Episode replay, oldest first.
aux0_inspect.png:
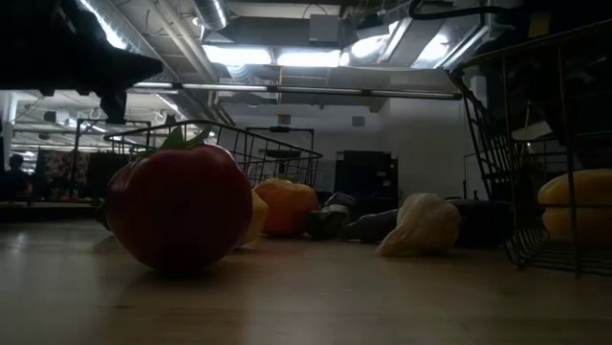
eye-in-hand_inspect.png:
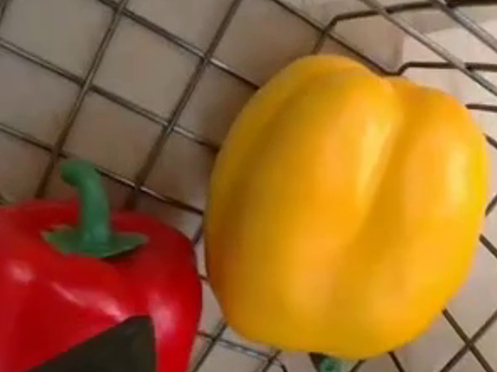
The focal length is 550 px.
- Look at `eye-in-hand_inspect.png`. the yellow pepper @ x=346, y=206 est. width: 74 millimetres.
